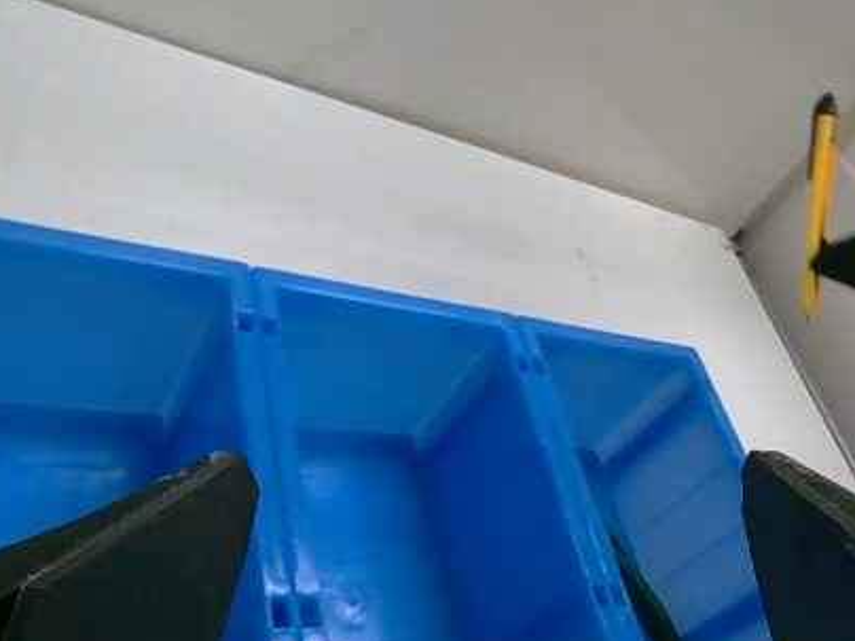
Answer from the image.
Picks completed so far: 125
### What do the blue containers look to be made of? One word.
Plastic

### Sideways, where's the tray at column 394, row 559 compared to the fingertips?
Left 66 mm

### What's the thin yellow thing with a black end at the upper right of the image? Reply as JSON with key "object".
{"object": "pen or pencil"}

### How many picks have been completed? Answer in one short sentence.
125 picks have been completed.

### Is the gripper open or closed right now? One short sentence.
The gripper is open.

